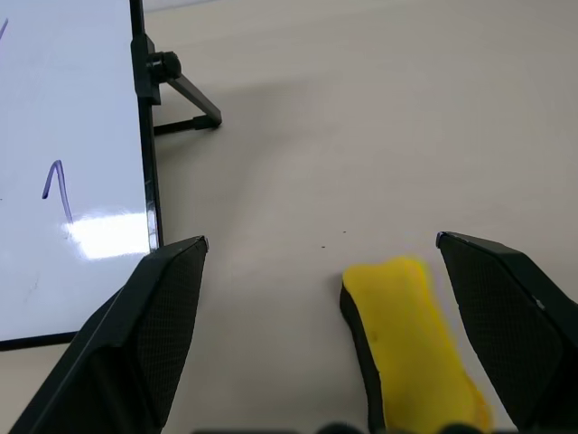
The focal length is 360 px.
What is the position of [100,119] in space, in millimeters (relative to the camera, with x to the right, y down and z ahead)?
(-90, -48, 174)

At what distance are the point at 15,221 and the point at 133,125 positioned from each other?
0.234 feet

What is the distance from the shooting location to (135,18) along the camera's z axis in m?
0.18

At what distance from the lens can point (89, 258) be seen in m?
0.16

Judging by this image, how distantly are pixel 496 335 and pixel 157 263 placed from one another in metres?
0.07

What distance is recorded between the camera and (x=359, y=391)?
14.9 cm

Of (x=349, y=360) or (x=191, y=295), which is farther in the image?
(x=349, y=360)

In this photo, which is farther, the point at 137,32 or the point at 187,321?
the point at 137,32

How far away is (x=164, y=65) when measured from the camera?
16.9 cm

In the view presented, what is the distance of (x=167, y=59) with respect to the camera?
0.555ft

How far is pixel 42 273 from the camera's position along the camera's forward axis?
16.2 cm

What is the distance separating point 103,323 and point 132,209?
4.37 inches

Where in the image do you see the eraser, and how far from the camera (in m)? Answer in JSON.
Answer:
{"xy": [411, 339], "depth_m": 0.136}

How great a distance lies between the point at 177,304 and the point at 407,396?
0.300 feet

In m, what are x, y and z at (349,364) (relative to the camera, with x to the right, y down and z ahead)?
(0.028, 0.065, 0.156)

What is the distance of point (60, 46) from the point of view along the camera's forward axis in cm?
18.0

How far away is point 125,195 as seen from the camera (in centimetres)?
16.5

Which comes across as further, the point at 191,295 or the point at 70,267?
the point at 70,267
